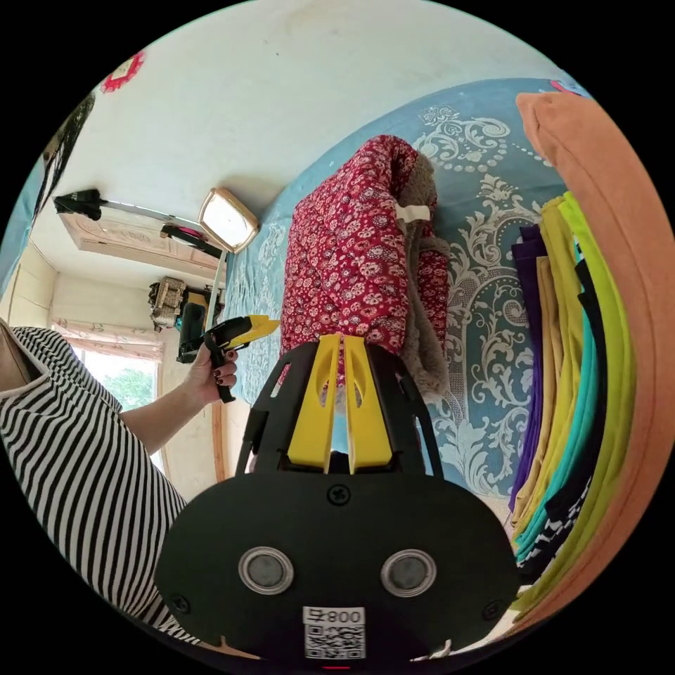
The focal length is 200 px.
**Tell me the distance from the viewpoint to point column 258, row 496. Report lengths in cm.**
4.2 centimetres.

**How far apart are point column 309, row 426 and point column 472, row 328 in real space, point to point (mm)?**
238 millimetres.

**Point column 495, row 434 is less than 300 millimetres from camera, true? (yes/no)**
Yes.

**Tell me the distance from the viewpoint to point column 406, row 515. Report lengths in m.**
0.039 metres.

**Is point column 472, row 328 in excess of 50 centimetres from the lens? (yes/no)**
No.

